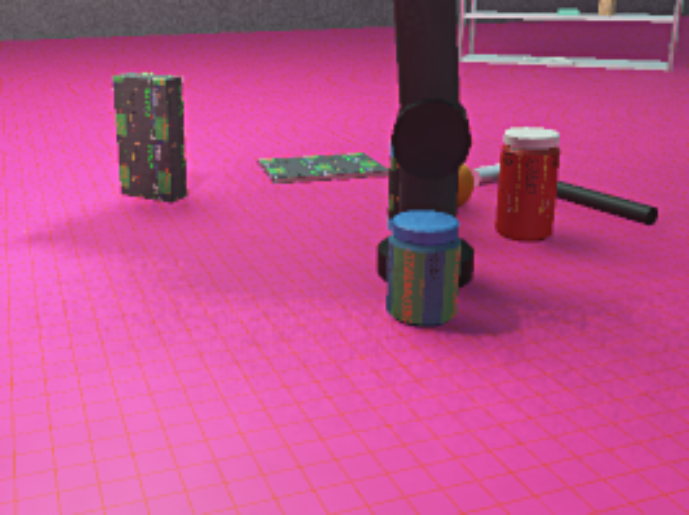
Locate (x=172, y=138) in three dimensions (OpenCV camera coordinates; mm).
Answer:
(-242, -167, 1092)

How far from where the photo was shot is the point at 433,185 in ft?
2.661

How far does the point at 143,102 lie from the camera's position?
1.082 metres

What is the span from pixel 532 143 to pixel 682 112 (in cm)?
105.3

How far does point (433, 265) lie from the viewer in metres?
0.727

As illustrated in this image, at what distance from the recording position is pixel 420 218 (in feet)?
2.457

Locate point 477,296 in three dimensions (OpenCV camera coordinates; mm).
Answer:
(132, 38, 827)

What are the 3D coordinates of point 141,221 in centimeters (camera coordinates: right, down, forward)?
(-27.1, -4.9, 103.8)

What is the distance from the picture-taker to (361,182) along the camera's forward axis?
1237 mm

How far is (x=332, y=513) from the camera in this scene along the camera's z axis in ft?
1.648

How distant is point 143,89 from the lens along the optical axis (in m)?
1.076

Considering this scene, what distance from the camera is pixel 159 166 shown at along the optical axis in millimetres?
1106

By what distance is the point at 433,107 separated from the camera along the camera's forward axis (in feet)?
2.529
